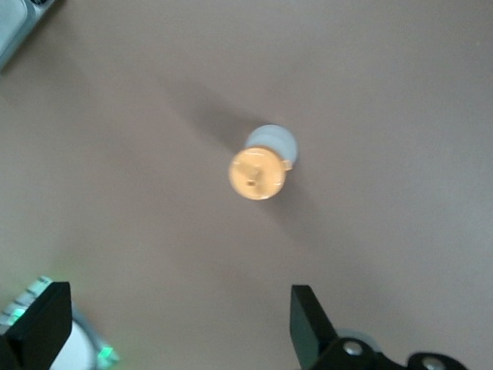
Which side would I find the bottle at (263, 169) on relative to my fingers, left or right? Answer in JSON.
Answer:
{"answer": "right"}
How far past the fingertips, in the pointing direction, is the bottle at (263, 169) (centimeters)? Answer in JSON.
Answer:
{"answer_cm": 20.7}
